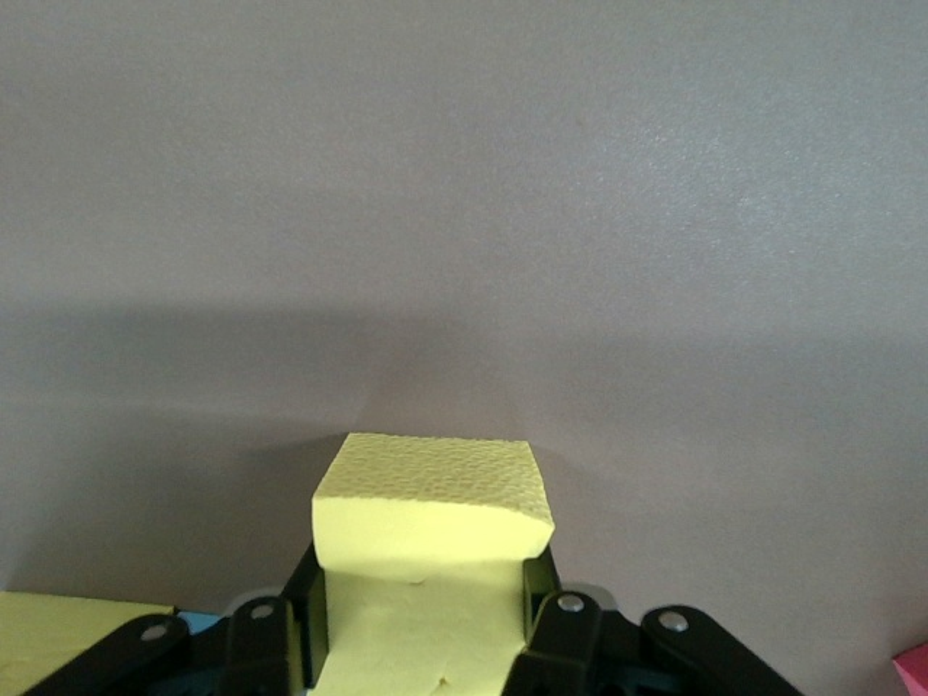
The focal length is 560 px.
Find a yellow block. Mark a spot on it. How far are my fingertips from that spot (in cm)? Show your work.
Where the fingertips would meet: at (430, 554), depth ≈ 16.4 cm
Yellow block: at (427, 525), depth ≈ 13.6 cm
Ahead = object depth - fingertip depth = 13.6 - 16.4 = -2.8 cm
Right of the fingertips ≈ 0.1 cm
Down from the fingertips ≈ -1.7 cm
Distance = sqrt(ahead^2 + right^2 + down^2) = sqrt((-2.8)^2 + 0.1^2 + (-1.7)^2) = 3.3 cm
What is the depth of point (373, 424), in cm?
18.7
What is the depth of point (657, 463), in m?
0.189
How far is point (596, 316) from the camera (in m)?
0.181
